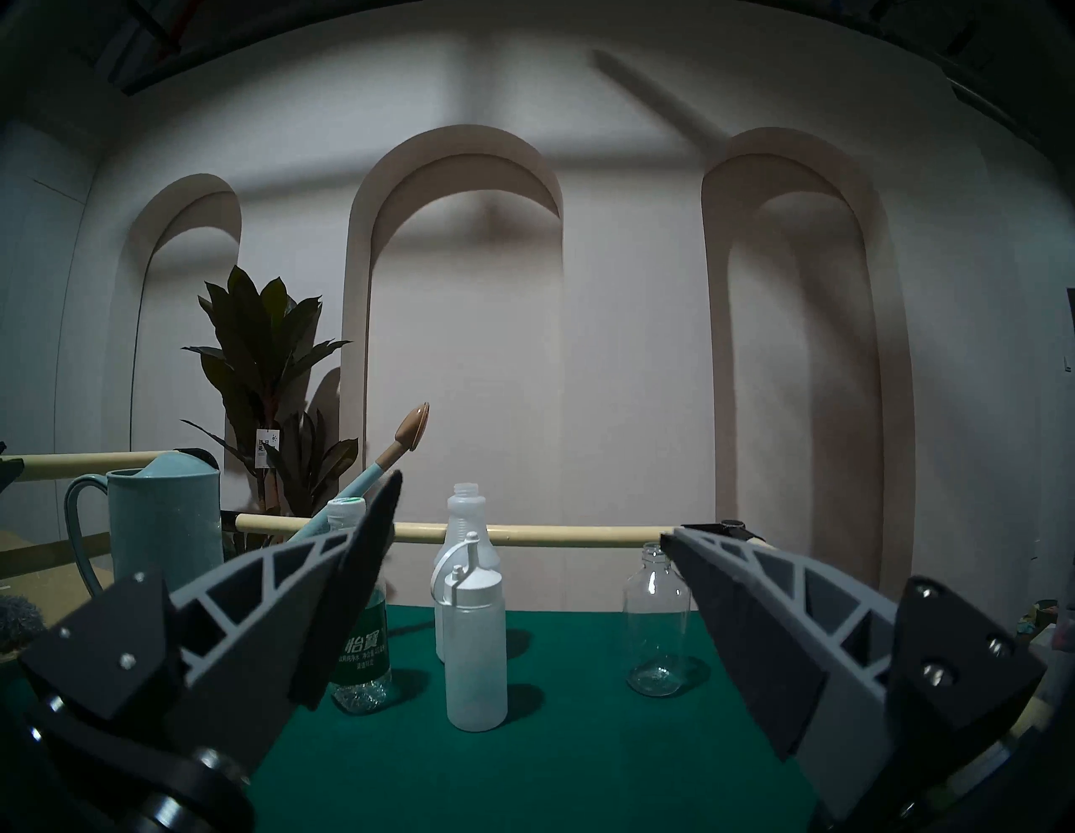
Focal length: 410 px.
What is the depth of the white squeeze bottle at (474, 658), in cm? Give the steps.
Physical span ≈ 16.3 cm
Edges: (471, 531), (477, 731)
Span in pixels = sqrt((477 - 471)^2 + (731 - 531)^2) = 200 px
Depth = focal length * physical span / span in pixels = 410 * 16.3 / 200 = 33.4 cm
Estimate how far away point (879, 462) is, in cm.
147.0
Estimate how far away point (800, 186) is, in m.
1.550
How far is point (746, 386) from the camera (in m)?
1.527
